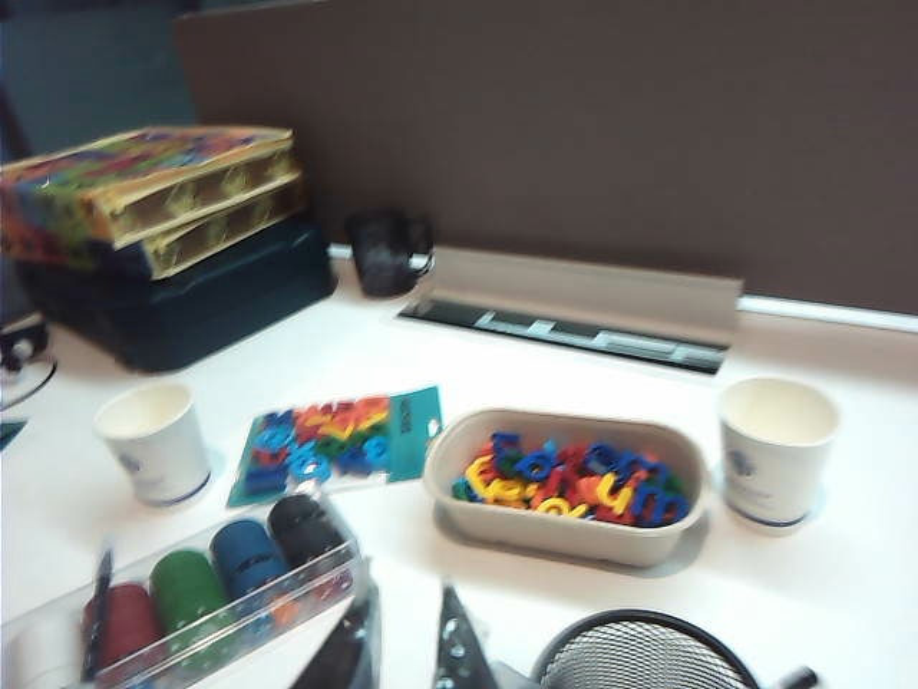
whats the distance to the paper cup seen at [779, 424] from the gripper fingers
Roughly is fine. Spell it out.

Forty centimetres

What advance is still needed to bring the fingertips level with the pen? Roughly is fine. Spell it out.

Twenty centimetres

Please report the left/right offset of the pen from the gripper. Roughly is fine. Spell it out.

Twenty-two centimetres to the left

